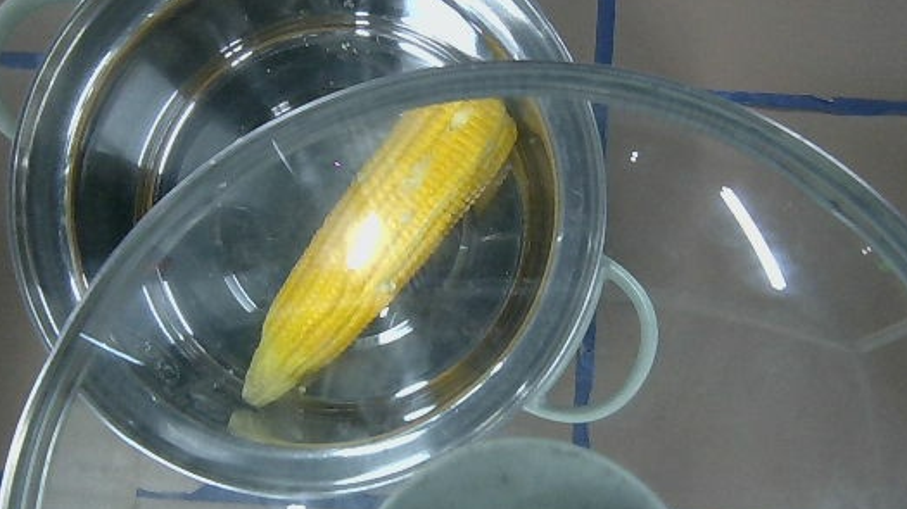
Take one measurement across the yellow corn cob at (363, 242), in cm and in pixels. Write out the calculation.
Real span ~ 4.8 cm
Opposite edges: (329, 214), (409, 280)
Span in the image = sqrt((409 - 329)**2 + (280 - 214)**2) = 104 px
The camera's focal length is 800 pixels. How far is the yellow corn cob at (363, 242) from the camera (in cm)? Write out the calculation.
Depth = focal length * real span / span in the image = 800 * 4.8 / 104 = 36.9 cm
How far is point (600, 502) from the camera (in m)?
0.152
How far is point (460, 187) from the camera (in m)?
0.367
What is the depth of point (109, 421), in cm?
31.6
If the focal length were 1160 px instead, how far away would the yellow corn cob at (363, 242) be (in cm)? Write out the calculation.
Depth = focal length * real span / span in the image = 1160 * 4.8 / 104 = 53.5 cm
